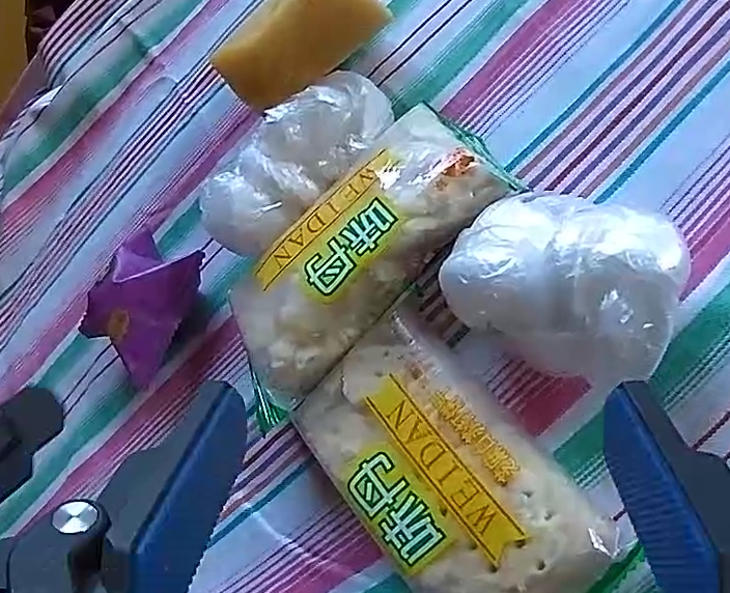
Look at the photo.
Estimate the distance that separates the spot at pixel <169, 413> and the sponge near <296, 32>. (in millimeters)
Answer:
154 millimeters.
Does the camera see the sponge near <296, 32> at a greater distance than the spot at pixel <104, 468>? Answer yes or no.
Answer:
No.
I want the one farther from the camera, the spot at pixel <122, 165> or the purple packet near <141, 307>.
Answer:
The spot at pixel <122, 165>.
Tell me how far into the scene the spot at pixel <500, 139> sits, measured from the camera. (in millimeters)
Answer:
201 millimeters.
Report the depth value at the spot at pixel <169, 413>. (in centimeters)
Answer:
24.8 centimeters.
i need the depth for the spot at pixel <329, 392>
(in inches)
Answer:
7.3 inches.
